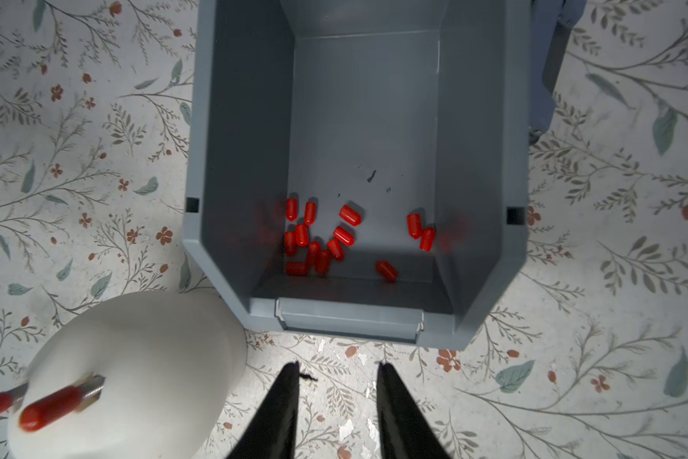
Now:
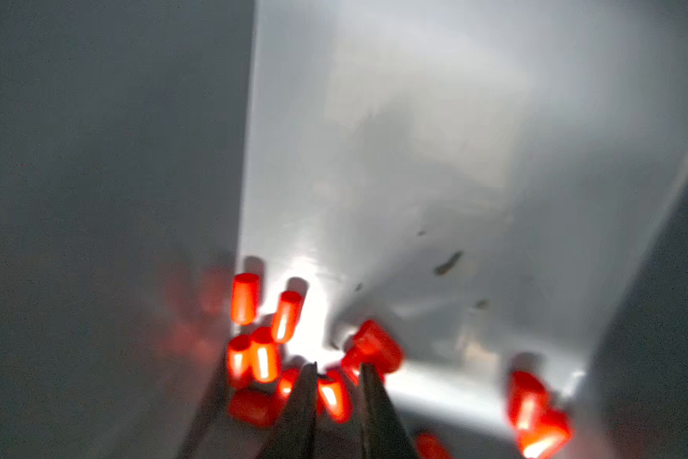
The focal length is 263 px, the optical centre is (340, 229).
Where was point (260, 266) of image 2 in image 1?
[296, 196]
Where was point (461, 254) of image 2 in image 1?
[375, 171]
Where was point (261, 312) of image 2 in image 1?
[298, 217]
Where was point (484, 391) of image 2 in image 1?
[400, 230]
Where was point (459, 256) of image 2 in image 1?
[375, 172]
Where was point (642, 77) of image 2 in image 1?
[413, 104]
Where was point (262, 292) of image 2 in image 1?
[298, 207]
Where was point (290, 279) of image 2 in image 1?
[309, 198]
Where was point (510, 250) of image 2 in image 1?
[392, 166]
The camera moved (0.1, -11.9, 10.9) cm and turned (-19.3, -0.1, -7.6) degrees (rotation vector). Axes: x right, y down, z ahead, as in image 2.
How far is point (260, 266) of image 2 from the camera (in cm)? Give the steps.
In image 1: (296, 196)
Lens distortion: small
Without the rotation = (296, 196) rotated by (19.3, 0.1, 7.6) degrees = (303, 92)
Shift in y = 92 − 266 = -174 px
Pixels from centre = 92 − 229 = -137 px
Depth = (focal length × move down − pixels from centre × move ahead) ÷ shift = (263 × (-11.9) − (-137) × 10.9) ÷ (-174) = (-3129.7 − (-1493.3)) ÷ (-174) = -1636.4 ÷ (-174) = 9.4 cm
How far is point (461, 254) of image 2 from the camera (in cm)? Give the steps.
In image 1: (375, 171)
Lens distortion: small
Without the rotation = (375, 171) rotated by (19.3, 0.1, 7.6) degrees = (395, 73)
Shift in y = 73 − 254 = -181 px
Pixels from centre = 73 − 229 = -156 px
Depth = (focal length × move down − pixels from centre × move ahead) ÷ shift = (263 × (-11.9) − (-156) × 10.9) ÷ (-181) = (-3129.7 − (-1700.4)) ÷ (-181) = -1429.3 ÷ (-181) = 7.9 cm
